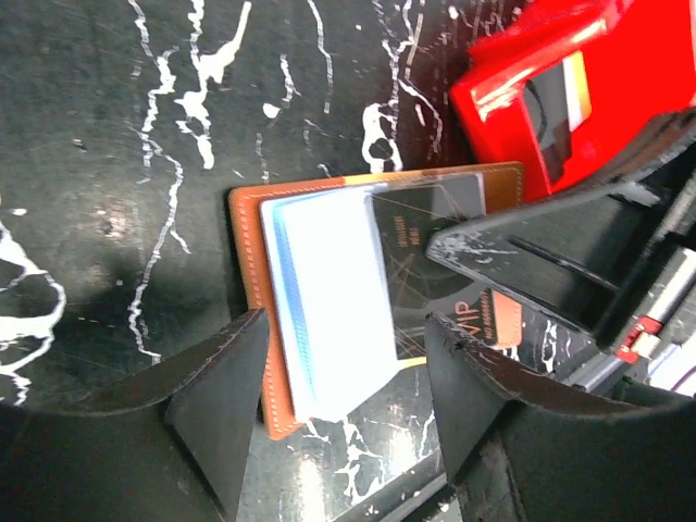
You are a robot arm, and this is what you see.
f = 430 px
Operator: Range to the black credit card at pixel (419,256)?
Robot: roughly 20.2cm
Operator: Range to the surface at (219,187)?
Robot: roughly 15.8cm
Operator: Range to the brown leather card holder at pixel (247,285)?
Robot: roughly 16.3cm
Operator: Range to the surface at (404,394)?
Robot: roughly 23.8cm
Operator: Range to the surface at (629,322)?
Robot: roughly 16.5cm
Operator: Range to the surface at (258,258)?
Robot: roughly 16.3cm
